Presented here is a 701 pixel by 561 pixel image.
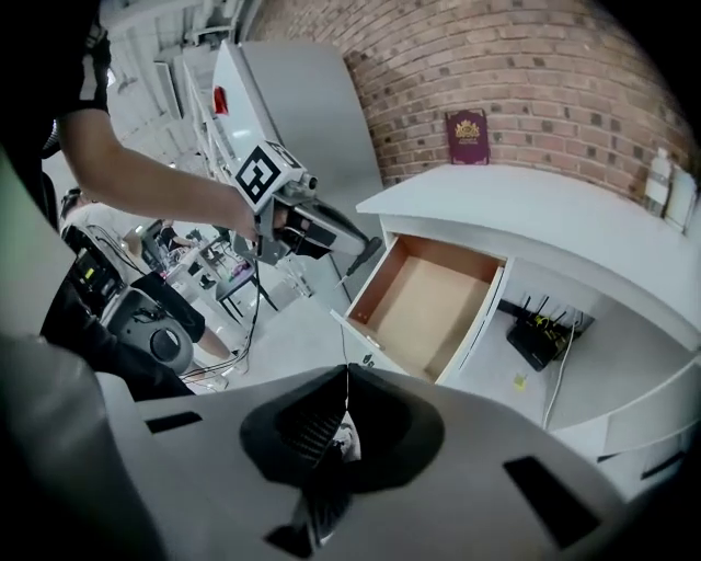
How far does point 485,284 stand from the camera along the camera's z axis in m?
0.355

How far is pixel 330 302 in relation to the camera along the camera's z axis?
3.724 feet

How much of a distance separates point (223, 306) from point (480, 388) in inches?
65.20

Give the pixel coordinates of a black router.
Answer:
(539, 335)

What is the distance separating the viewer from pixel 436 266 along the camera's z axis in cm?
45.8

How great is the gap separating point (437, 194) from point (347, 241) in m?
0.265

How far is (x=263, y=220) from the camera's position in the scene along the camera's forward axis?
0.595 feet

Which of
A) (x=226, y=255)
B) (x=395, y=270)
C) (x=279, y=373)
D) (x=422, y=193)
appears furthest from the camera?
(x=226, y=255)

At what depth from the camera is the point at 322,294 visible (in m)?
1.139

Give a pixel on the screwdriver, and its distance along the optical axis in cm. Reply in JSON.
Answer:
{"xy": [362, 258], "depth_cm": 21.8}

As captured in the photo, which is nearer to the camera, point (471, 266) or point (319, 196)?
point (471, 266)

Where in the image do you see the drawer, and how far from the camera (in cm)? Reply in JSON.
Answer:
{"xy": [425, 298], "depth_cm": 43.8}

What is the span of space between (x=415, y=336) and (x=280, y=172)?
44.0 centimetres

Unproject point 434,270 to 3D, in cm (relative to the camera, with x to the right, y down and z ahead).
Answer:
(24.9, -3.8, 45.7)

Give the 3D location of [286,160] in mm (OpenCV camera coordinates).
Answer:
(-72, -141, 159)

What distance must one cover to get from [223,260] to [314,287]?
257.8 cm

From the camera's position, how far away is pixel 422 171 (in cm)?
69.2

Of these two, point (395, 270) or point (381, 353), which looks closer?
point (381, 353)

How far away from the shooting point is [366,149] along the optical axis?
691mm

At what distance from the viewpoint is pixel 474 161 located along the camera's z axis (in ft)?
1.533
